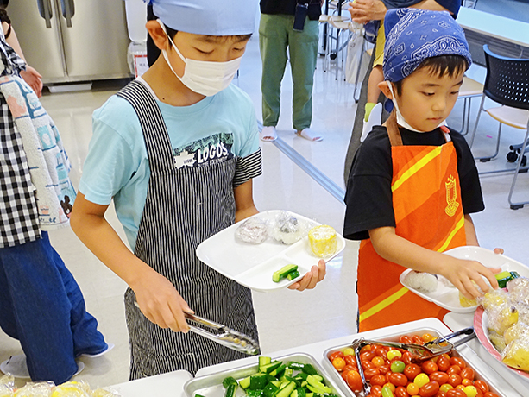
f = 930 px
Let me know whether the blue cap near [419, 40] is farther from the camera than 3 feet. True or false? true
Let me know whether the white plate near [259, 256] is farther from the camera than 3 feet. True or false? true
Let me know whether the metal tongs near [220, 334] is farther from the camera than 3 feet. True or false? true
